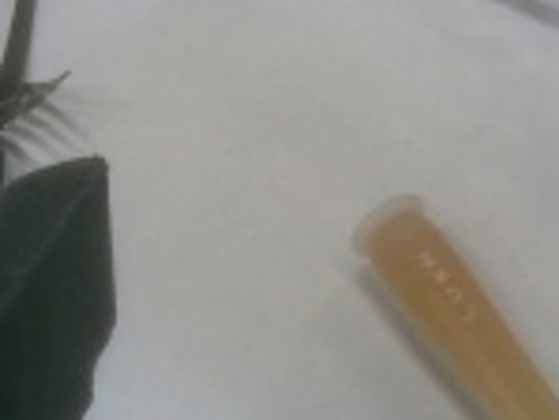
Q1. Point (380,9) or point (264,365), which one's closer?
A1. Point (264,365)

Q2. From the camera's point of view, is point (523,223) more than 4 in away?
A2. Yes

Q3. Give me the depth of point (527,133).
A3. 8.9 in

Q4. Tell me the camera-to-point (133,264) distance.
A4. 8.8 in

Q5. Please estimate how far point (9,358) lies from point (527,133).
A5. 7.3 in

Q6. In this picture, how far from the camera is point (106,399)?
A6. 7.9 in

